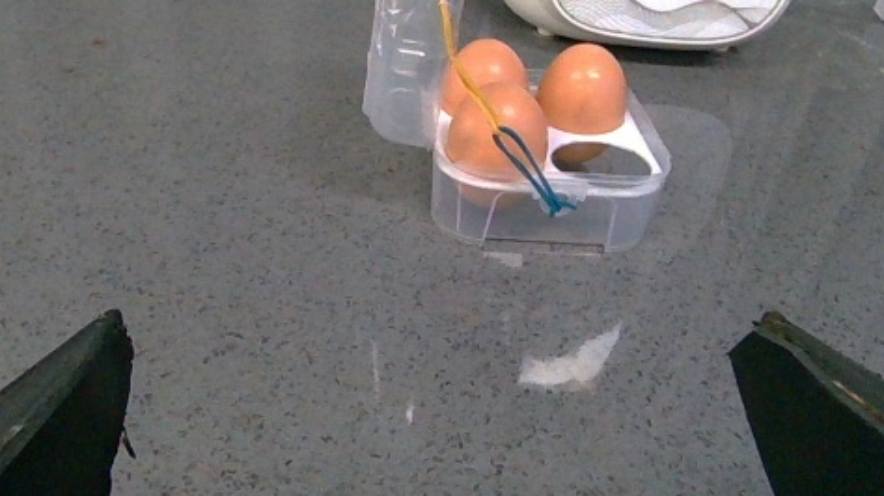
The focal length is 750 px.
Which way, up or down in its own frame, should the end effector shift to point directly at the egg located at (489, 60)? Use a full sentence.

In the tool frame, the vertical direction toward the egg located at (489, 60) is down.

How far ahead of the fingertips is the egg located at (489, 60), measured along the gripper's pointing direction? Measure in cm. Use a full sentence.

The axial distance from the jaws to the egg located at (489, 60) is 24.1 cm.

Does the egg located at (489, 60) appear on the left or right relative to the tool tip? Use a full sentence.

Aligning the TCP with the egg located at (489, 60) requires a shift to the right.

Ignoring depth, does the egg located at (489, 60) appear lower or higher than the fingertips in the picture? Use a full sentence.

In the picture, the egg located at (489, 60) appears higher than the fingertips.

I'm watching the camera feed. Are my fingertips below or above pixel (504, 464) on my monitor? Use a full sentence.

In the photo, the fingertips are above pixel (504, 464).

